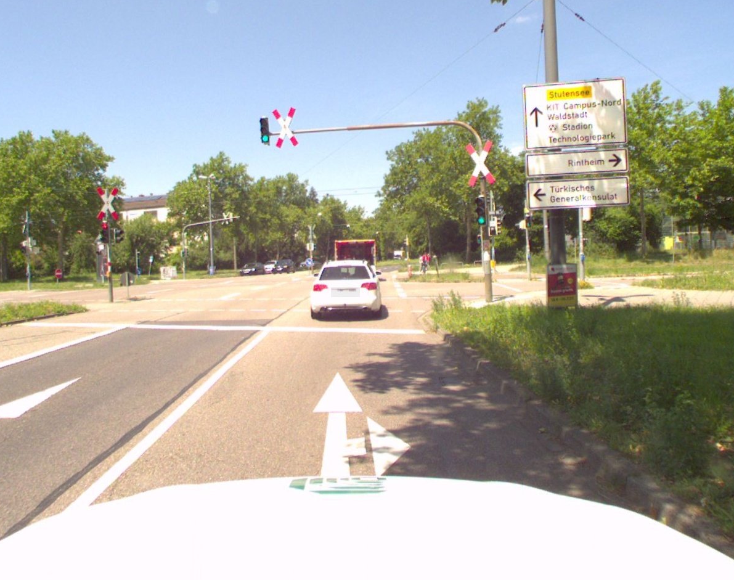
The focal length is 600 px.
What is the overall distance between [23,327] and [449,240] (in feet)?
190

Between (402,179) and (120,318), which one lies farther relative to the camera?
(402,179)

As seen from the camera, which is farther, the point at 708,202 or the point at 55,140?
the point at 55,140

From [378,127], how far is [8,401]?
14.1 m

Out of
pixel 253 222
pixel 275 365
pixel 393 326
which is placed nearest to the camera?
pixel 275 365

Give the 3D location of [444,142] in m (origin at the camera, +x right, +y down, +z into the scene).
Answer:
(6.88, -13.48, 54.89)

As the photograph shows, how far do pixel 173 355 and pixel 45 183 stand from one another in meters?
56.9

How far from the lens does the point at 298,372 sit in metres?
7.92

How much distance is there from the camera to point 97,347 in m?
10.5

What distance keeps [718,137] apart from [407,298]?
1535 inches

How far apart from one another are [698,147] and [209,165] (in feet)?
160

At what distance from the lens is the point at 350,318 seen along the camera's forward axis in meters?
14.4

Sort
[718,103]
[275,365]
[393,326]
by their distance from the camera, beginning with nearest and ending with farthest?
[275,365] → [393,326] → [718,103]

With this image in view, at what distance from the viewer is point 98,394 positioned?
6.84 m

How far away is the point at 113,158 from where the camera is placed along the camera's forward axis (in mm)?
62923

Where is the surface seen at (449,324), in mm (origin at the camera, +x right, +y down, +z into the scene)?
(1517, 629, 11652)

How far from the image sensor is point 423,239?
7749 cm

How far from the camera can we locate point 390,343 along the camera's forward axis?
1054cm

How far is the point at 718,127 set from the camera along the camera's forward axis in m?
46.3

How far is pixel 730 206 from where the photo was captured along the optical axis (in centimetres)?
5323

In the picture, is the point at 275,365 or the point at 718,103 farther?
the point at 718,103

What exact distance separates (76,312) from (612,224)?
162 ft

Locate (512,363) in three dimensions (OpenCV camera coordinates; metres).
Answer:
(1.78, 0.89, 7.68)
